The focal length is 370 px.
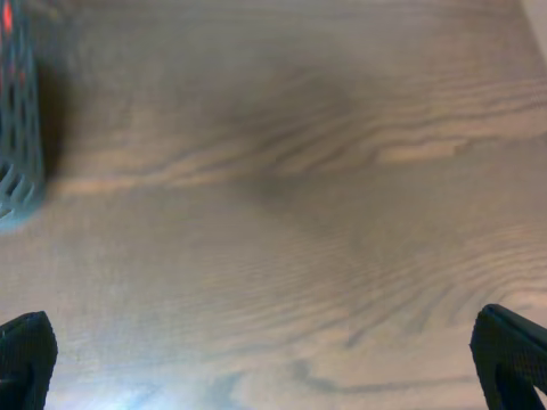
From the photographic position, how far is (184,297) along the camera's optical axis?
33.7 centimetres

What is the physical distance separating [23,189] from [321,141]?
28.0 centimetres

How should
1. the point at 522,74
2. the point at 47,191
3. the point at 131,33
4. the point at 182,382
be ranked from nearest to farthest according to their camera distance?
the point at 182,382, the point at 47,191, the point at 131,33, the point at 522,74

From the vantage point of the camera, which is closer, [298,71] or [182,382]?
[182,382]

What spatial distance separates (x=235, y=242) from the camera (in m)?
0.36

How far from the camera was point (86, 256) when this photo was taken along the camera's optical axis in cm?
33.5

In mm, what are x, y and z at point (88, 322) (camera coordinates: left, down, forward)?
(161, 103, 320)

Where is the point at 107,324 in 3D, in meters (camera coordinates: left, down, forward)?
(0.145, 0.104, 0.322)

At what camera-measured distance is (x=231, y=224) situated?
362mm

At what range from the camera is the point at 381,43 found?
1.483 ft

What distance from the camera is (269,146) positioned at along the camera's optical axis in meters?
0.39

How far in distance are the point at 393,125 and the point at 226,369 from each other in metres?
0.31

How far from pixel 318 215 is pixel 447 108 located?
0.21m

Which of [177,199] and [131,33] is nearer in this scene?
[177,199]

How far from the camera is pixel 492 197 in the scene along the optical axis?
0.41 metres

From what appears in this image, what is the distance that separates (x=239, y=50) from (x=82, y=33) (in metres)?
0.17

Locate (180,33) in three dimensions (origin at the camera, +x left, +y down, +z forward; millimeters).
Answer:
(105, -194, 415)

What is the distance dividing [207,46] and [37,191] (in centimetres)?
23.5

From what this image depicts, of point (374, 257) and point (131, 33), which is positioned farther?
point (131, 33)

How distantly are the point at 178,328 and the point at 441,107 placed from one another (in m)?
0.38

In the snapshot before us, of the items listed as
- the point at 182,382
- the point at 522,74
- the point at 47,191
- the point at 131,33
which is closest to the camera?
the point at 182,382

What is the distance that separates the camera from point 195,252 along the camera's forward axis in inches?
13.78

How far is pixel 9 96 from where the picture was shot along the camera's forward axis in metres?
0.26
